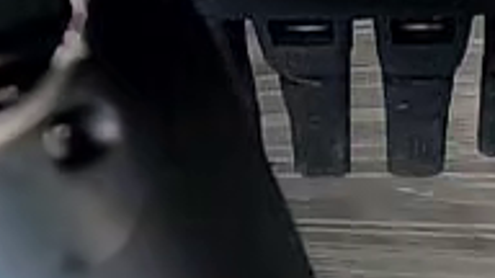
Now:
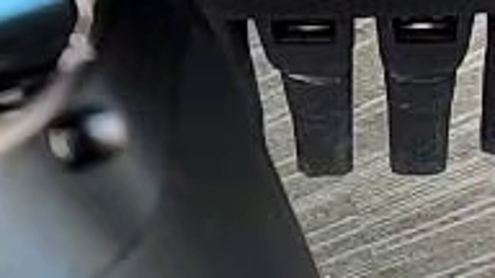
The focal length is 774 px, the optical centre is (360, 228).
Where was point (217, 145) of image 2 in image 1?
on the gripper
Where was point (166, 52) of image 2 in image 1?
on the gripper
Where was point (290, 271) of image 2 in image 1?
on the gripper
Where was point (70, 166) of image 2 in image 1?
on the gripper
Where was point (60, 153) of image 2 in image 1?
on the gripper
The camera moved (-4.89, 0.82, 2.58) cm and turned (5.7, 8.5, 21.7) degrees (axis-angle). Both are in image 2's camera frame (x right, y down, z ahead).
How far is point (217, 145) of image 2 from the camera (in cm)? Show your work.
Same point in image 1: it moves with the camera, so can't triangulate
Depth ≈ 5.8 cm
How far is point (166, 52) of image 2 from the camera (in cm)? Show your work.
Same point in image 1: it moves with the camera, so can't triangulate
Depth ≈ 5.5 cm
